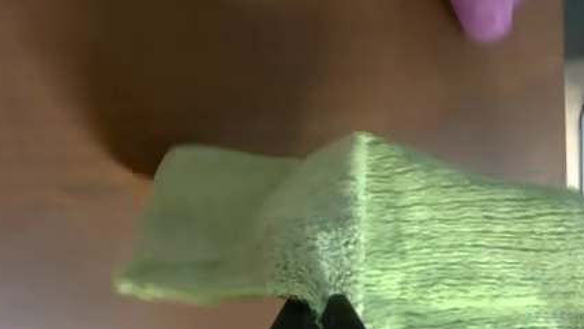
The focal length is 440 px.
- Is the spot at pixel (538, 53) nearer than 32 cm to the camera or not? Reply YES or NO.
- NO.
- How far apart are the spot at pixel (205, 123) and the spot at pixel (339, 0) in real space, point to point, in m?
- About 0.186 m.
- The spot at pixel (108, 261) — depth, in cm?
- About 30.1 cm.
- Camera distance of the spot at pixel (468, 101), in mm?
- About 586 mm.
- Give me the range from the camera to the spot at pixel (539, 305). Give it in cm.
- About 19.4 cm.
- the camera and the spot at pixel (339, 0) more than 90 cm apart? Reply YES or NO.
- NO.
